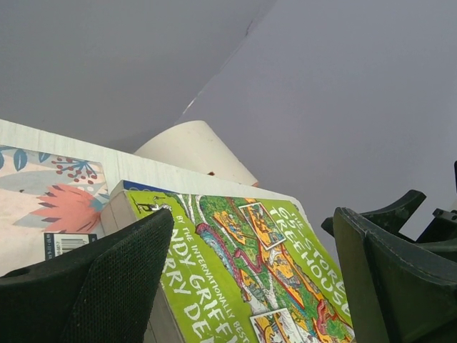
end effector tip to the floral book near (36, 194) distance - 10.5 centimetres
